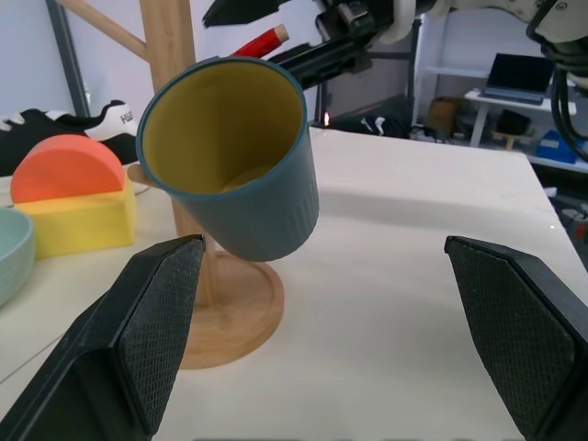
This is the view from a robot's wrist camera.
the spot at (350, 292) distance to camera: 31.6 centimetres.
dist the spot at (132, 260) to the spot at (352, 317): 23.7 centimetres.
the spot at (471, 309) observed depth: 8.5 centimetres.
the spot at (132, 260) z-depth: 7.8 centimetres.
